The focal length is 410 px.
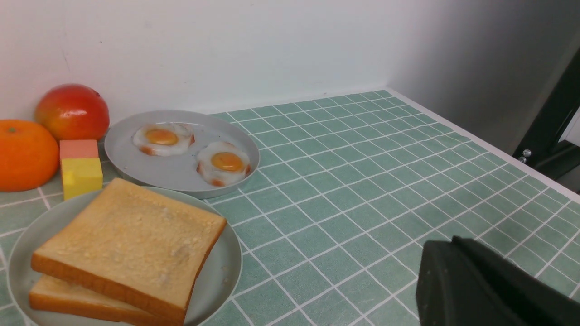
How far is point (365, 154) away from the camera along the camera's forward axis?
731mm

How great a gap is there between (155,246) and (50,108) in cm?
22.2

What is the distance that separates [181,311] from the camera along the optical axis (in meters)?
0.314

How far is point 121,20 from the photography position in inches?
19.62

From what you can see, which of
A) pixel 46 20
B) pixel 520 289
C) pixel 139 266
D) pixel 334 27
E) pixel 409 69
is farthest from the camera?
pixel 409 69

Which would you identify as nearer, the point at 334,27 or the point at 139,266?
the point at 139,266

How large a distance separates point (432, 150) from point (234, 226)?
50.5 cm

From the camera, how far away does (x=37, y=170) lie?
415mm

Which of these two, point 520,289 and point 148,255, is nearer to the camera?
point 520,289

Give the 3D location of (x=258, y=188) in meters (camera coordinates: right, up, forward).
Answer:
(-0.047, -0.027, 0.554)

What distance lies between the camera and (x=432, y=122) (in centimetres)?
96.4

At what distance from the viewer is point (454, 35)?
1.035 m

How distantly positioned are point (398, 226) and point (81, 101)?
42.4 cm

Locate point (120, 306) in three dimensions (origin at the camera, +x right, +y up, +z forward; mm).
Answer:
(-132, -106, 314)

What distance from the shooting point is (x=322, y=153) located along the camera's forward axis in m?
0.690

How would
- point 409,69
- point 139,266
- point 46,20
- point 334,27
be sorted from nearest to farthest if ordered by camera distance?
point 139,266 → point 46,20 → point 334,27 → point 409,69

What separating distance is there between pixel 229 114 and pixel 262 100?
6.6 cm

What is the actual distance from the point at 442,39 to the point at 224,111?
62.4 centimetres

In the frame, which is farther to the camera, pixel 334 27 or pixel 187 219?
pixel 334 27

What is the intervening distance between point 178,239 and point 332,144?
41.5 cm

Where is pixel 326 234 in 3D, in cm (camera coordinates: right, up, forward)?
(4.1, -8.2, 50.3)

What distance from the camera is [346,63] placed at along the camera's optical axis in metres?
0.847

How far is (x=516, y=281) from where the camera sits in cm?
9.5
